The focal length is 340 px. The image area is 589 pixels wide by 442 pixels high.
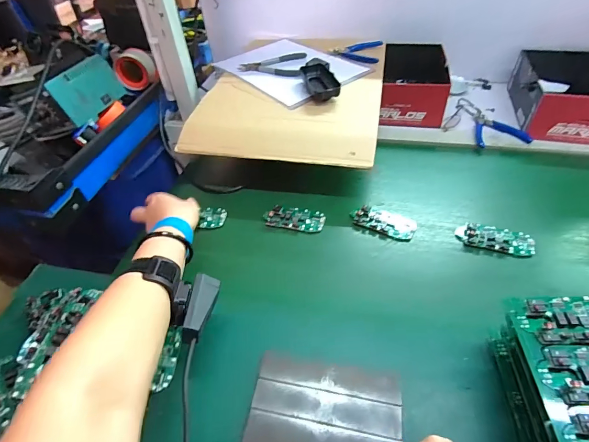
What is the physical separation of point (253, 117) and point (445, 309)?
0.433 meters

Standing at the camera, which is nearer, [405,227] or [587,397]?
[587,397]

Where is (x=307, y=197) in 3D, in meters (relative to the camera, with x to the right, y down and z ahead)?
(0.023, -0.041, 0.596)

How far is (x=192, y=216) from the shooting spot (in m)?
0.439

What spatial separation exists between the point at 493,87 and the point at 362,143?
0.481 meters

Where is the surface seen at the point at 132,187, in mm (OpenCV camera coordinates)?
(-387, -80, 812)

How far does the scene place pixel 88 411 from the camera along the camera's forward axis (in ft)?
0.734

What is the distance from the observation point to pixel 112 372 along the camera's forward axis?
252 millimetres

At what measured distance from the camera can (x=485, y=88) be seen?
31.80 inches

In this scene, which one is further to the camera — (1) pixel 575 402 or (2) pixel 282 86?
(2) pixel 282 86

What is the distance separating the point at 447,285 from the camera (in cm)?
45.7

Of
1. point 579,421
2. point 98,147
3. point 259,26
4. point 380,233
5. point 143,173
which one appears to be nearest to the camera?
point 579,421

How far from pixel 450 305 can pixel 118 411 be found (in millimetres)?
379

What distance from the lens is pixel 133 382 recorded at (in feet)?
0.870

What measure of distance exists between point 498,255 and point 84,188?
654mm

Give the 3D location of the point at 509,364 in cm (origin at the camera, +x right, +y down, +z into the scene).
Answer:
(22.4, 14.9, 36.2)

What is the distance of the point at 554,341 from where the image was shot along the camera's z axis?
12.07 inches

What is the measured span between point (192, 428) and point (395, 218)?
1.264 feet

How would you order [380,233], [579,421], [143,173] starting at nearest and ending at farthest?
[579,421], [380,233], [143,173]

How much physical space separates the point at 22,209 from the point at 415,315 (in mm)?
582

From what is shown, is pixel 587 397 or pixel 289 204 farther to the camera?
pixel 289 204

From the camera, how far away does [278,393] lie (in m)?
0.357

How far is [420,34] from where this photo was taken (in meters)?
0.850
